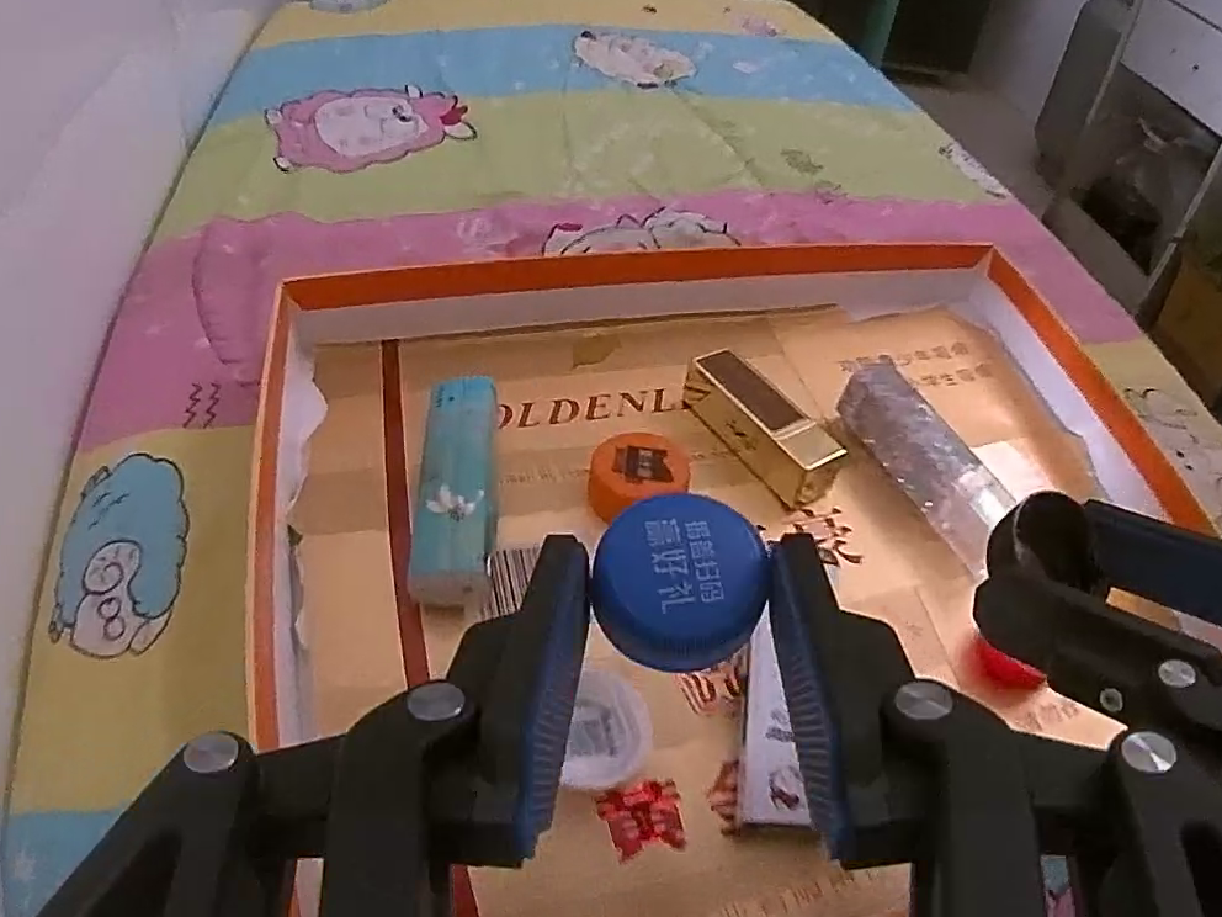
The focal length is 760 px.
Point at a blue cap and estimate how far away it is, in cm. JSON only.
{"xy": [680, 581], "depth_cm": 11.7}
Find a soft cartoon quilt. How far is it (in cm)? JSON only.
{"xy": [434, 125], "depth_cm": 39.6}
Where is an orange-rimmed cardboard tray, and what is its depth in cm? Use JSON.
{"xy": [646, 904], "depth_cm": 14.5}
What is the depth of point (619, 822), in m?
0.159
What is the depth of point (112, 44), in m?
0.251
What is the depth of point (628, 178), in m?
0.377
